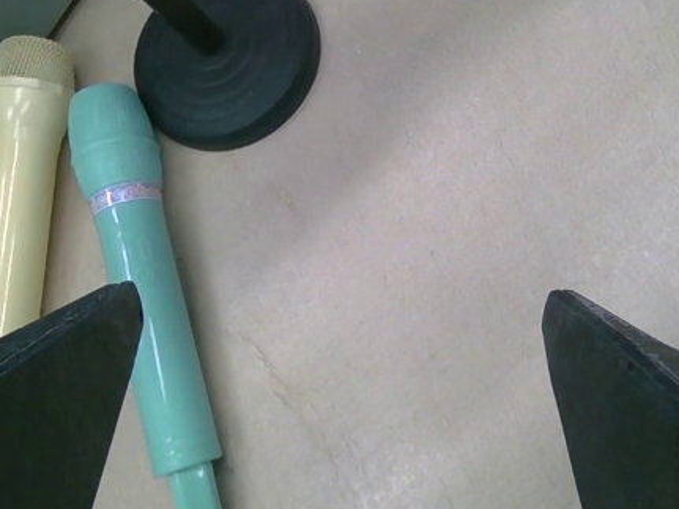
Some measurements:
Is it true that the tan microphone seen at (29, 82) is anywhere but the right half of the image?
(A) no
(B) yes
B

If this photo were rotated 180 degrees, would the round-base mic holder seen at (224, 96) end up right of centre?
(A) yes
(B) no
A

